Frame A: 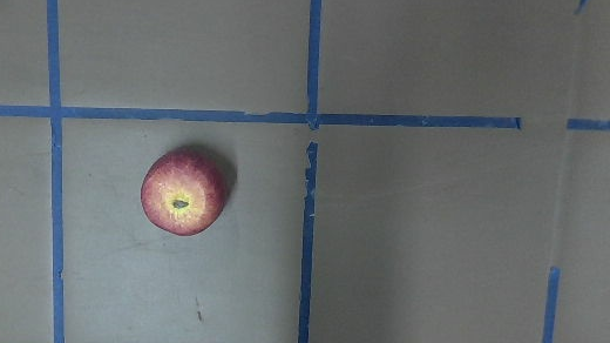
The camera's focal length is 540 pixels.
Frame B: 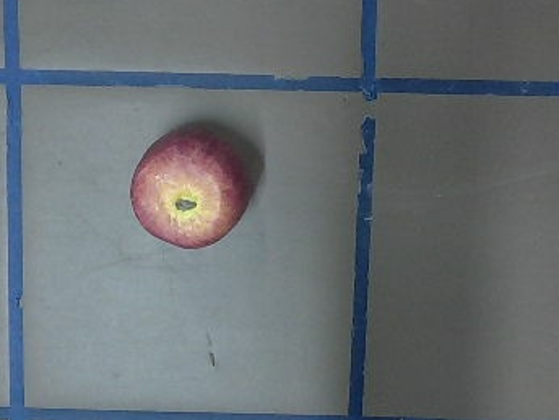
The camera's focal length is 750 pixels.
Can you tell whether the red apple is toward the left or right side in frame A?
left
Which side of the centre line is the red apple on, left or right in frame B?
left
